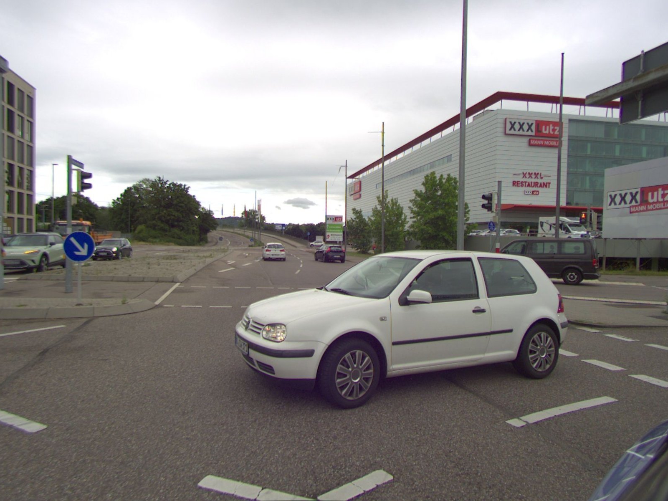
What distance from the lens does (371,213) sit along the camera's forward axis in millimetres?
51115

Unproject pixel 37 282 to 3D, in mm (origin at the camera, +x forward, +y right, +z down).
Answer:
(12355, -9245, 945)

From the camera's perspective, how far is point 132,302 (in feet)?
27.3

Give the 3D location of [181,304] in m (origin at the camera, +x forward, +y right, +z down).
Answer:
(9.33, -3.50, 1.19)

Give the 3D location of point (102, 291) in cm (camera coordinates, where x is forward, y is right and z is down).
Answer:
(1091, -630, 106)

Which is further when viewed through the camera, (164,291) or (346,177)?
(346,177)

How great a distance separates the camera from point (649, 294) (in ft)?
45.4

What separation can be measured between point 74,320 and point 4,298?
225 cm

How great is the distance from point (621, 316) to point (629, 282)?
12.0 metres

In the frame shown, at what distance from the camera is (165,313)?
810 centimetres

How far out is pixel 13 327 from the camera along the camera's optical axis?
6411mm

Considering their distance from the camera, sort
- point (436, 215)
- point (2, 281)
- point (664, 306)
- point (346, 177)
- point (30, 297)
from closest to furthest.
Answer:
point (30, 297) < point (664, 306) < point (2, 281) < point (436, 215) < point (346, 177)

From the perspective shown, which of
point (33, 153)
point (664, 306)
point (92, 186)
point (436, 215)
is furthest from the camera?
point (33, 153)

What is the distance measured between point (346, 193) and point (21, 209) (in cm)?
4692

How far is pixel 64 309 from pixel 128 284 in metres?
5.32

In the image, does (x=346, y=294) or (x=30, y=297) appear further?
(x=30, y=297)

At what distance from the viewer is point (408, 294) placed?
4236mm

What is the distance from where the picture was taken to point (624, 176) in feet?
85.3

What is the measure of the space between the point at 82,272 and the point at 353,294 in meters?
13.6

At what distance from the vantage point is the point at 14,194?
54721 millimetres

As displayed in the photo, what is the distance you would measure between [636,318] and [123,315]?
420 inches

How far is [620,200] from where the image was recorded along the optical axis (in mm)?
26197

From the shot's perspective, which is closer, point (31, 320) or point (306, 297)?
point (306, 297)
